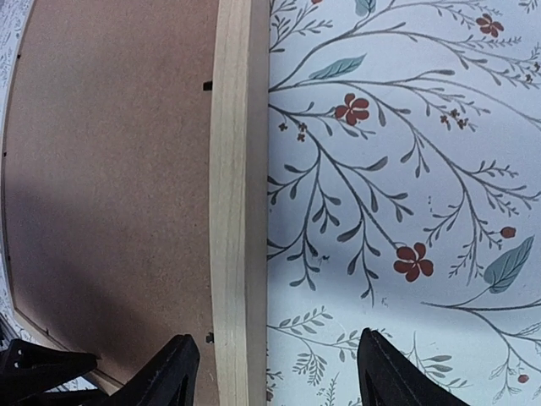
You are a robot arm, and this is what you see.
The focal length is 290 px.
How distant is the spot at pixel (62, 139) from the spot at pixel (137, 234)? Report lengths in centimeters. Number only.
11.6
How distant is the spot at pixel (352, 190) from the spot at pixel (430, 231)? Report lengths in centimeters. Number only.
4.1
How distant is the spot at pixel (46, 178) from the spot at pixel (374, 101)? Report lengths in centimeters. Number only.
25.4
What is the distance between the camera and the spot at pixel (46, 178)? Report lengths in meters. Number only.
0.195
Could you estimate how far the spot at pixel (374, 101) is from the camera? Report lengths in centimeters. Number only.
12.2
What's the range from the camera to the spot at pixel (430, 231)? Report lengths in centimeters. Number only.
11.6
